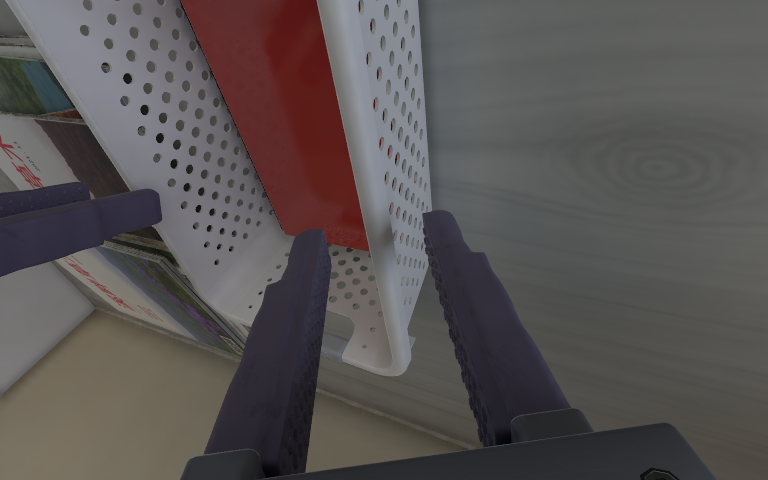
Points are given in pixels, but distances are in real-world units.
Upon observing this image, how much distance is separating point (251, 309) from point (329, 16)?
232 millimetres

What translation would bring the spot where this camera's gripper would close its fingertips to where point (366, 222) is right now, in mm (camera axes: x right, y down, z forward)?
(-4, -7, 6)

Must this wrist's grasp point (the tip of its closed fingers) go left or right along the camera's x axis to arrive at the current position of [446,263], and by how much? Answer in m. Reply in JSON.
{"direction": "right", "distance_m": 0.021}

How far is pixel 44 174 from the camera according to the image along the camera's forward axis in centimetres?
45.0

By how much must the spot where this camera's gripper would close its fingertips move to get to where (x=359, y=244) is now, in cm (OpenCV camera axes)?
(-1.4, 0.3, 13.1)

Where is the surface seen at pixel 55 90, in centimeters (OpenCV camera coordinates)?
(-26.4, -12.0, 35.2)

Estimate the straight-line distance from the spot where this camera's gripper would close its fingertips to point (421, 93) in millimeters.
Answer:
92

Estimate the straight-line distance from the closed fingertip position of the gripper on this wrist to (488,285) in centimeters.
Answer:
6.4

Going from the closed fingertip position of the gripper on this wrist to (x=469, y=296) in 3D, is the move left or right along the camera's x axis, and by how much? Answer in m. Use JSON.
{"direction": "right", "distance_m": 0.024}

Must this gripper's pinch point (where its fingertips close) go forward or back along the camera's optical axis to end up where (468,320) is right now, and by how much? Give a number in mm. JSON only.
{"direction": "back", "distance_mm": 66}

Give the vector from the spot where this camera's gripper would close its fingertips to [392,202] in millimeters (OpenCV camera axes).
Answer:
(7, -17, 35)

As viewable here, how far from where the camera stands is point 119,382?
2.282ft

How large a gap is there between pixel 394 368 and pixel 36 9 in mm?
238

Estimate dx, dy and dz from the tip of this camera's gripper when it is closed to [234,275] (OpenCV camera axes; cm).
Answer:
(-10.7, 2.6, 15.3)

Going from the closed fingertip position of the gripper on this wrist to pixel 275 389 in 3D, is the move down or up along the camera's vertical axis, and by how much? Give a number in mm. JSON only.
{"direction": "down", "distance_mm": 31}

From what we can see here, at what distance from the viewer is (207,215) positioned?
28.8cm

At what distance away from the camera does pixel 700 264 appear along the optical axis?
0.226 m

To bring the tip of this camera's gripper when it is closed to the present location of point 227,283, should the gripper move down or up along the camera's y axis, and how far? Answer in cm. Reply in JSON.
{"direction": "down", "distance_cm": 3.2}

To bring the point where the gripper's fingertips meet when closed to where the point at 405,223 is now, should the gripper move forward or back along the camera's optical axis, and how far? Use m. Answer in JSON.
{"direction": "forward", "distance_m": 0.059}

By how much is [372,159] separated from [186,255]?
0.182 m
